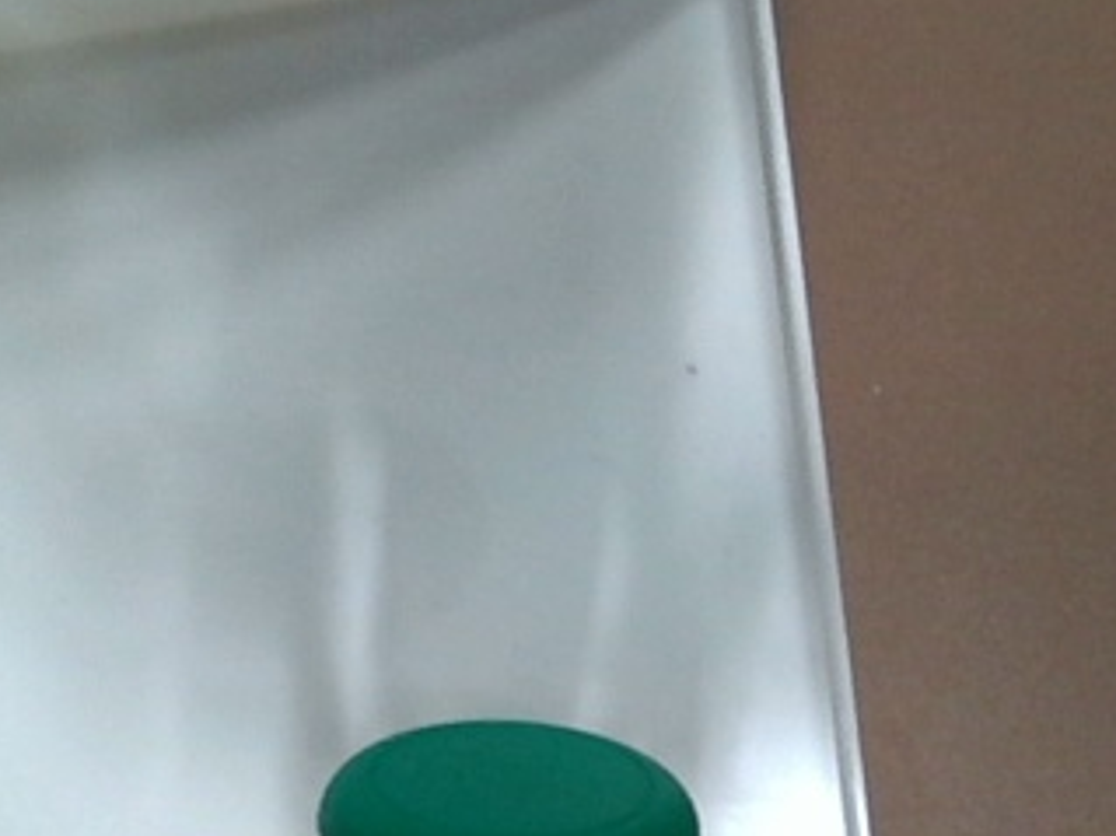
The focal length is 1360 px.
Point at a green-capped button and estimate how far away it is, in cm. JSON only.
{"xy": [484, 823], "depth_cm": 12.9}
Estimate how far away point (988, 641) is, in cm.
27.1
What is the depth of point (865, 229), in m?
0.26
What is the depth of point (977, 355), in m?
0.26
